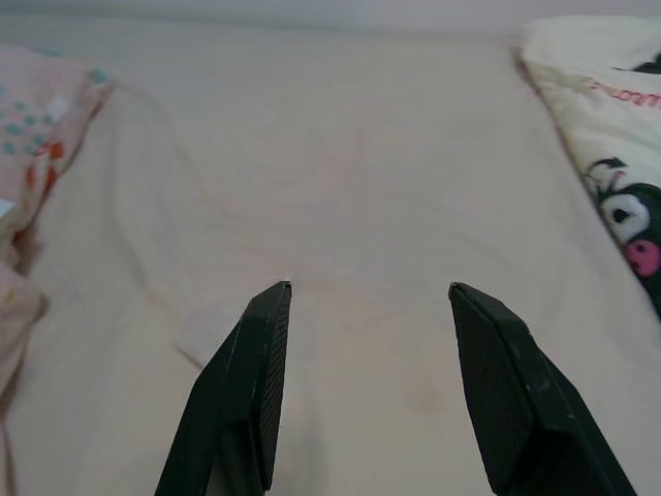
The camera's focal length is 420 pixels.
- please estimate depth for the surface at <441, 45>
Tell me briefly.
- I'd say 32.0 inches.
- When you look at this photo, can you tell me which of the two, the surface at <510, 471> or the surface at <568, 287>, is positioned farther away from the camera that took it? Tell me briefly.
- The surface at <568, 287>, it's more distant.
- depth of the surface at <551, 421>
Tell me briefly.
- Estimated at 2.6 inches.
